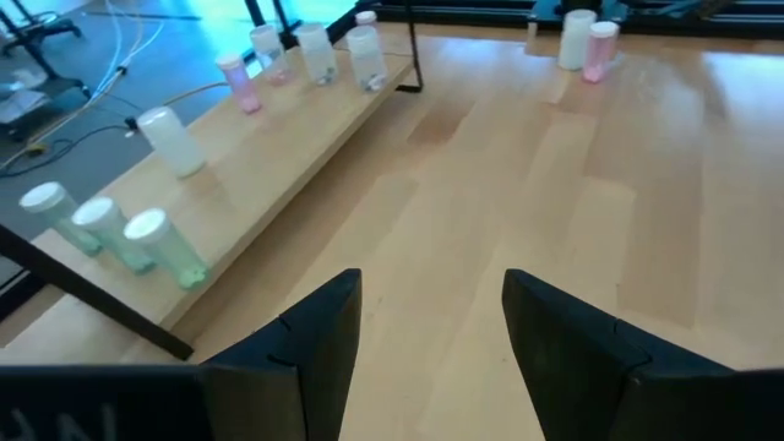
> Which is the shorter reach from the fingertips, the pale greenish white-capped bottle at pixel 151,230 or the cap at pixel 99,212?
The pale greenish white-capped bottle
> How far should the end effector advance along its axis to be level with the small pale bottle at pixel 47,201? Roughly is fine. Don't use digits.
Seven inches
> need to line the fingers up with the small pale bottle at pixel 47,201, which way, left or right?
Left
